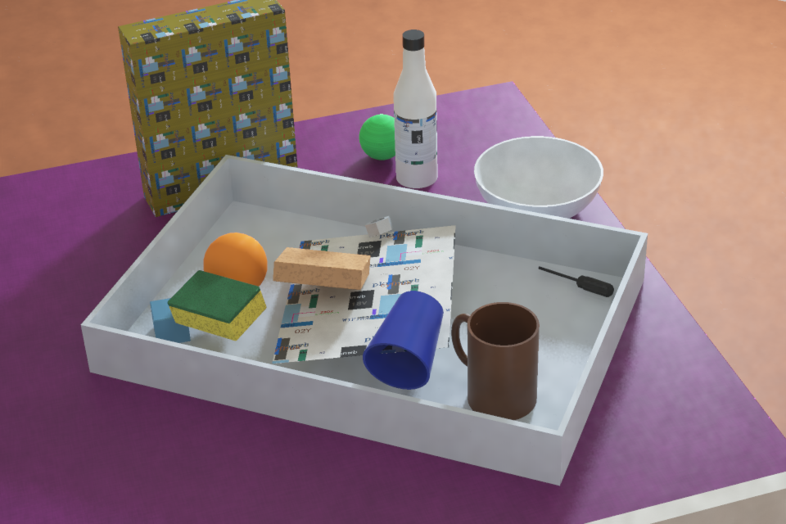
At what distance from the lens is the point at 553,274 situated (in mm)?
2020

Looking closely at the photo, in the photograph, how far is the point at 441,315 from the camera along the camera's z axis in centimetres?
179.6

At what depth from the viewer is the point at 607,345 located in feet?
6.010

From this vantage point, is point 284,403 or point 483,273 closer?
point 284,403

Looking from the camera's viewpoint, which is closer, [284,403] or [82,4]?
[284,403]

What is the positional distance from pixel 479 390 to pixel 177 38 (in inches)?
24.93

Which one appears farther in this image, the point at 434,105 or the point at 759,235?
the point at 759,235

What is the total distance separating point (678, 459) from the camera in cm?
174.0

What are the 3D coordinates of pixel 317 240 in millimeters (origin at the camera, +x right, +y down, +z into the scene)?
(-102, -29, 2058)

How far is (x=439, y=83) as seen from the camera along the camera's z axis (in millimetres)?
3906

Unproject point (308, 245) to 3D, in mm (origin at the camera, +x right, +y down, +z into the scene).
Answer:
(-113, -22, 2049)

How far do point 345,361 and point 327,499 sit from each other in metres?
0.234

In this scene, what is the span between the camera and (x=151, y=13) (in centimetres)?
426.3

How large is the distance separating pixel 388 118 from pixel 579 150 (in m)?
0.282

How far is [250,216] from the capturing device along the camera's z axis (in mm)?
2150

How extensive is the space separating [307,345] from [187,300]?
163mm

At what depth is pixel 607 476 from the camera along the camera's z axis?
172.1 centimetres

